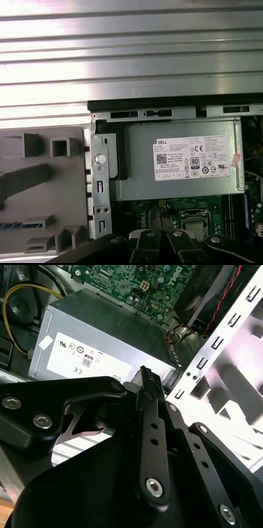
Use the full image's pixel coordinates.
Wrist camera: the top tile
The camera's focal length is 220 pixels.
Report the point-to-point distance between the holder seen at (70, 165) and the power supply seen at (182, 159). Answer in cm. Around 23 cm.
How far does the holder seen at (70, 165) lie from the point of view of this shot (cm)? Around 38 cm.
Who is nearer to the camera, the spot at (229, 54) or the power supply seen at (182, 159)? The power supply seen at (182, 159).
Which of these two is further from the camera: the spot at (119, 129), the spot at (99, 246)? The spot at (119, 129).
